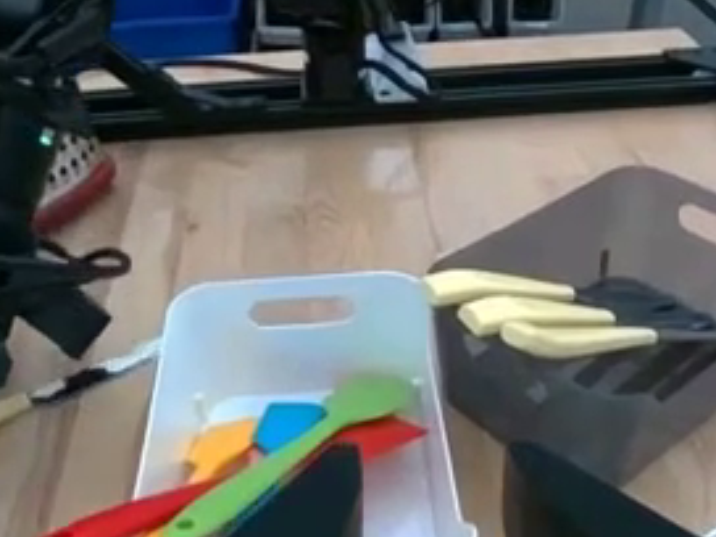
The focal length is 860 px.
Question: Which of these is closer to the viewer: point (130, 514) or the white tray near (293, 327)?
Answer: point (130, 514)

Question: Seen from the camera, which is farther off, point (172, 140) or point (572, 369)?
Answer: point (172, 140)

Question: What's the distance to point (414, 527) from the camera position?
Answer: approx. 41cm

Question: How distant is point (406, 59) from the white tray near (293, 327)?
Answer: approx. 41cm

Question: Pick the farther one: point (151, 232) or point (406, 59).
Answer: point (406, 59)

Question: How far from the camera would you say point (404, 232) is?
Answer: approx. 64cm

